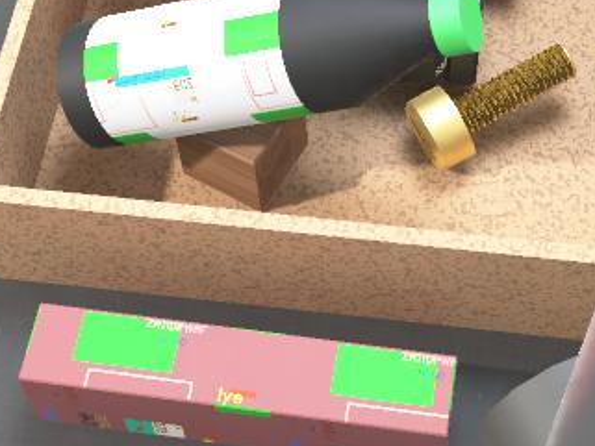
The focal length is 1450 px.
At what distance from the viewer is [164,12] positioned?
2.086ft

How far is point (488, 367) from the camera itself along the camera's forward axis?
662mm

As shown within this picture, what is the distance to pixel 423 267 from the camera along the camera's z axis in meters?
0.627

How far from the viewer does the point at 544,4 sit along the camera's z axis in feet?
2.491

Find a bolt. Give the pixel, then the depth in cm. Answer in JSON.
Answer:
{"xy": [482, 106], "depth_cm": 69.4}

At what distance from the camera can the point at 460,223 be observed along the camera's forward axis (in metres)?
0.697

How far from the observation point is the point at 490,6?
2.494ft

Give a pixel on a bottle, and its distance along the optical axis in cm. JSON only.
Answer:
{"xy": [254, 56], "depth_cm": 60.6}

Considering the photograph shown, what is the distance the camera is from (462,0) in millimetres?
587

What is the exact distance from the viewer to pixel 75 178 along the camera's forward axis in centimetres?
72.0

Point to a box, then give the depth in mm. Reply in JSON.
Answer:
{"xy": [240, 387], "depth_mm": 614}
